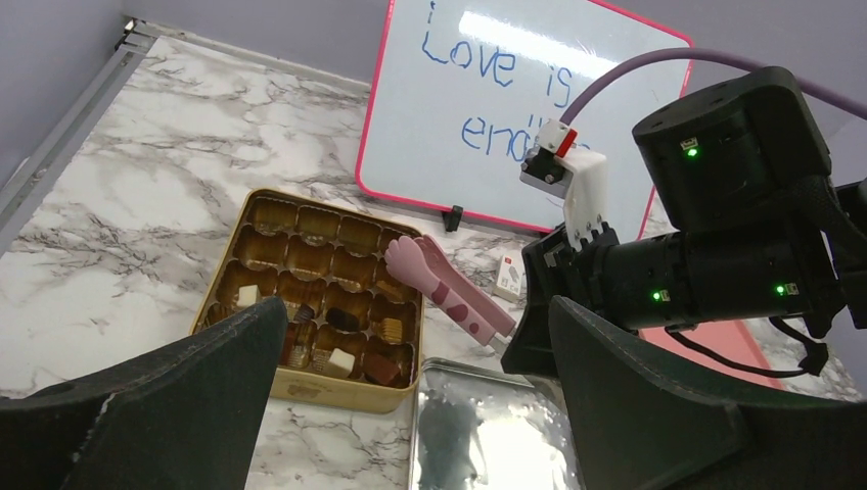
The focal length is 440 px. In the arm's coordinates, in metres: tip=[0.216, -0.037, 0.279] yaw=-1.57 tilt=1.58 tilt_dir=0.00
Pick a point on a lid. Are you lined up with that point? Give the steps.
Lid: at (492, 433)
Where the gripper would land if it went straight down: (303, 486)
Gap right in the picture ≈ 0.167 m
Gap up in the picture ≈ 0.058 m
Picture right, in the arm's axes = (cos(yaw), sin(yaw)) = (cos(-1.57), sin(-1.57)) = (0.001, -1.000)
Picture up, in the arm's axes = (-sin(yaw), cos(yaw)) = (1.000, 0.001)
Move = gap right × picture right + gap up × picture up = 0.167 × (0.001, -1.000) + 0.058 × (1.000, 0.001) = (0.058, -0.167) m
Target = tip + move = (0.216, -0.037) + (0.058, -0.167) = (0.274, -0.204) m
Length of the move = √(0.058² + (-0.167)²) = 0.177 m
Lined up (within 0.02 m)? 0.177 ≥ 0.02, so no
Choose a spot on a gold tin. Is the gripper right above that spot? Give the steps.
Gold tin: at (305, 247)
Where the gripper would land if it went straight down: (303, 486)
Gap right in the picture ≈ -0.040 m
Gap up in the picture ≈ 0.196 m
Picture right, in the arm's axes = (cos(yaw), sin(yaw)) = (cos(-1.57), sin(-1.57)) = (0.001, -1.000)
Picture up, in the arm's axes = (-sin(yaw), cos(yaw)) = (1.000, 0.001)
Move = gap right × picture right + gap up × picture up = -0.040 × (0.001, -1.000) + 0.196 × (1.000, 0.001) = (0.196, 0.040) m
Target = tip + move = (0.216, -0.037) + (0.196, 0.040) = (0.412, 0.003) m
Length of the move = √(0.196² + 0.040²) = 0.200 m
Lined up (within 0.02 m)? 0.200 ≥ 0.02, so no
